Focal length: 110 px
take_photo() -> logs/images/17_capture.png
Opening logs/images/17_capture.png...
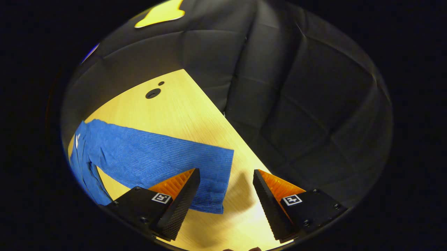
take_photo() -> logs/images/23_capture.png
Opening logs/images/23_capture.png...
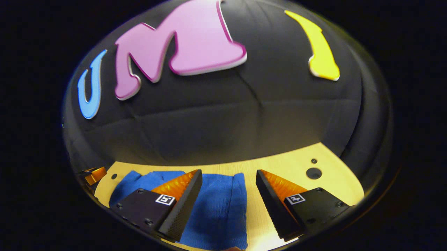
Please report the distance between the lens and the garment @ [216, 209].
19.6 cm

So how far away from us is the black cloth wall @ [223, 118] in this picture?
26.8 cm

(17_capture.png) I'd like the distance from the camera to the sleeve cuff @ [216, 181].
14.9 cm

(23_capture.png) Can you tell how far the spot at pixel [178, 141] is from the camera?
30.5 cm

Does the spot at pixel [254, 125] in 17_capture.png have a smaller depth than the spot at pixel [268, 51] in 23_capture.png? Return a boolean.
false

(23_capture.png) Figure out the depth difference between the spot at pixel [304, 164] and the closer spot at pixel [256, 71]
7.8 cm

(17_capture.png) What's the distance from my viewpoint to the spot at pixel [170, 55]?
30.1 cm

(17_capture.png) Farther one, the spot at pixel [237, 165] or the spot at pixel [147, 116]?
the spot at pixel [147, 116]

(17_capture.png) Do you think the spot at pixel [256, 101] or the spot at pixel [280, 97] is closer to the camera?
the spot at pixel [280, 97]

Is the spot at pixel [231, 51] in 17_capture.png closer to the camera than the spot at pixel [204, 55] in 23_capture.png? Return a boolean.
false

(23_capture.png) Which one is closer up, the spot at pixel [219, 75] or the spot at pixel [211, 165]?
the spot at pixel [219, 75]

